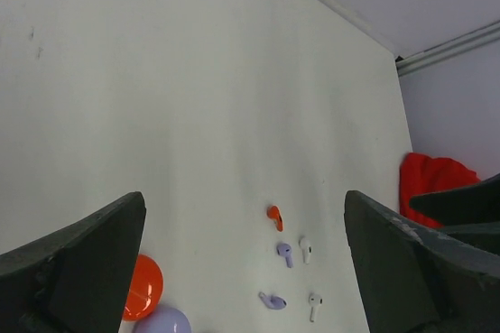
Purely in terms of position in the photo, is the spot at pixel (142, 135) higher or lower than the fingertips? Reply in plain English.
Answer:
The spot at pixel (142, 135) is higher in the photo.
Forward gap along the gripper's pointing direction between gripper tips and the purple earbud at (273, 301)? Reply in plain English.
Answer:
3.7 cm in the pointing direction.
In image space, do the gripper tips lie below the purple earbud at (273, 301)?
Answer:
No.
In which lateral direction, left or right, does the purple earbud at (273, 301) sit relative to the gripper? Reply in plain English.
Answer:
Right!
